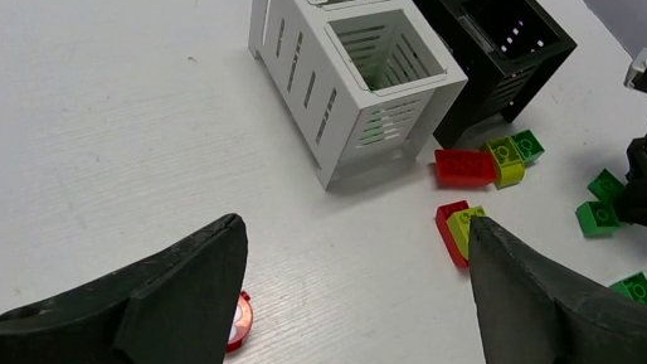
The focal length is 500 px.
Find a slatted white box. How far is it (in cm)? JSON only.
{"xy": [380, 102], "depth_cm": 37.3}
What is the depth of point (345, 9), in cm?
41.0
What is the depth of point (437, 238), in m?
0.477
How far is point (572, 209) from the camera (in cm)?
54.0
